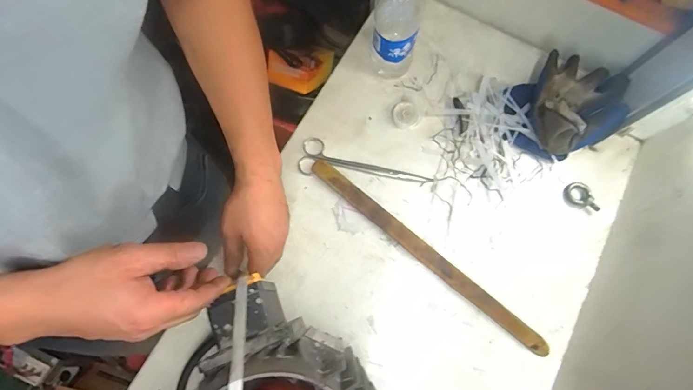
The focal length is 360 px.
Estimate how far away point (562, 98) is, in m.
0.488
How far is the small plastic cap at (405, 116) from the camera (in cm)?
55.4
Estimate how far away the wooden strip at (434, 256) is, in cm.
50.1
